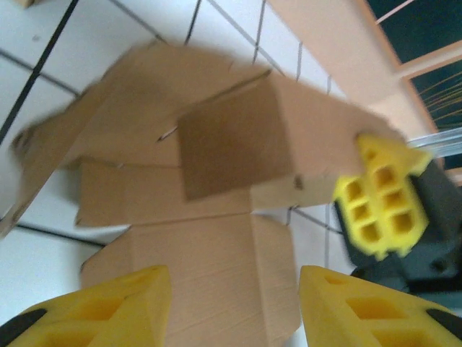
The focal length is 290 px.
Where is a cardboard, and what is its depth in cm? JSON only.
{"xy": [127, 194], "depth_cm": 22.3}
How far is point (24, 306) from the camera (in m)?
0.166
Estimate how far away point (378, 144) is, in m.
0.153
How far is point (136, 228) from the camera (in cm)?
22.3
